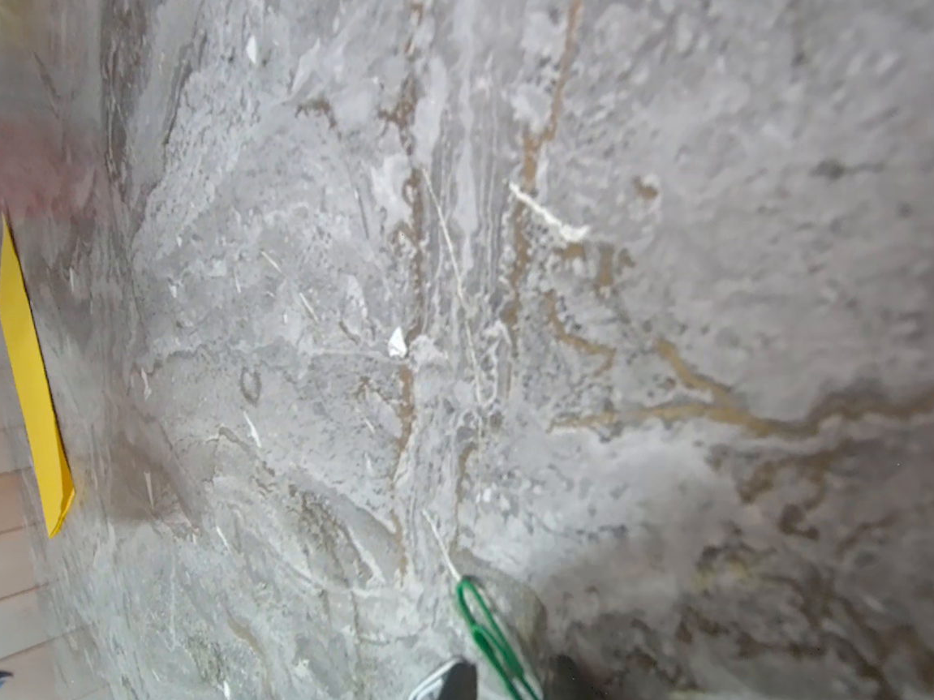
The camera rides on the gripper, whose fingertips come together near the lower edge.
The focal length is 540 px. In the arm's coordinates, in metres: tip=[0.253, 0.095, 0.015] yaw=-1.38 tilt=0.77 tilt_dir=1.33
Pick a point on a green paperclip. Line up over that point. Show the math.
Green paperclip: at (499, 647)
Going straight down, the gripper lands at: (546, 670)
Gap right in the image ≈ -0.011 m
Gap up in the image ≈ 0.000 m
Image right, in the arm's axes = (cos(yaw), sin(yaw)) = (cos(-1.38), sin(-1.38)) = (0.190, -0.982)
Image up, in the arm's axes = (-sin(yaw), cos(yaw)) = (0.982, 0.190)
Move = gap right × image right + gap up × image up = -0.011 × (0.190, -0.982) + 0.000 × (0.982, 0.190) = (-0.002, 0.011) m
Goal = tip + move = (0.253, 0.095) + (-0.002, 0.011) = (0.251, 0.106) m
Distance to move = √((-0.002)² + 0.011²) = 0.011 m
Lined up before the move (within 0.02 m)? 0.011 < 0.02, so yes
